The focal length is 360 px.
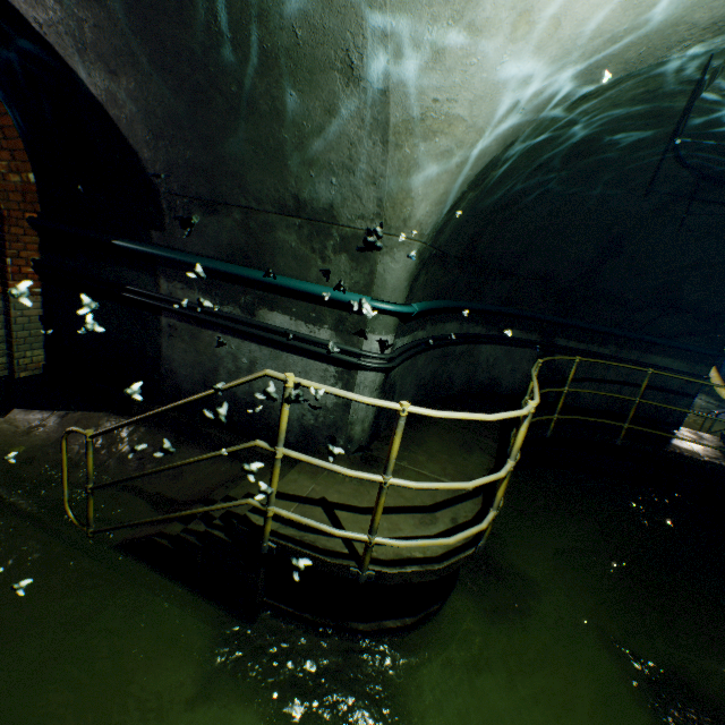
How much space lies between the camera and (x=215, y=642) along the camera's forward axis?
2.78m

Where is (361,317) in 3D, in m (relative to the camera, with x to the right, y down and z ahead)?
(-0.01, -0.43, 3.46)

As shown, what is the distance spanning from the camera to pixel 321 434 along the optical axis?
12.8 feet

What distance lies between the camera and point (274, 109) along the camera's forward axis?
2.88 meters

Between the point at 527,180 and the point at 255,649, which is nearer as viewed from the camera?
the point at 255,649

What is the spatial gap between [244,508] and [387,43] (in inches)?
138

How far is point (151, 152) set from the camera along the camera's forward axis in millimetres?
3609

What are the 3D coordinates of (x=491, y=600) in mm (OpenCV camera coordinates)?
(1296, 2404, 3654)

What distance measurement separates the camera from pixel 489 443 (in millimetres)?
4852

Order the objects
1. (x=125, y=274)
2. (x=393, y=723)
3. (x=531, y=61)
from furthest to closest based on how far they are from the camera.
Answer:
(x=125, y=274), (x=393, y=723), (x=531, y=61)

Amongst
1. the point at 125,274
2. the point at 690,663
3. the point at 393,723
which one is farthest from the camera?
the point at 125,274

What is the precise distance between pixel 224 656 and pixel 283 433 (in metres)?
1.86

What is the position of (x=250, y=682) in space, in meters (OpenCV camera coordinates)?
(-0.79, 2.28, 2.58)

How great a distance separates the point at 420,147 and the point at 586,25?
1.11m

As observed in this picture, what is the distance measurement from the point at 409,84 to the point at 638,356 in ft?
23.0

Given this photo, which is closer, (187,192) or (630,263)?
(187,192)

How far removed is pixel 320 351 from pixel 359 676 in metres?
2.62

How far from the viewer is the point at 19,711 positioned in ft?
7.22

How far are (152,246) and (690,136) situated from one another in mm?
5588

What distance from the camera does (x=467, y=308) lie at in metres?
5.51

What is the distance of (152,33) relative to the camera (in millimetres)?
2771

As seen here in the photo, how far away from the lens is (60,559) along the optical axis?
10.4ft

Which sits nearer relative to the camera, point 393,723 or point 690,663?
point 393,723
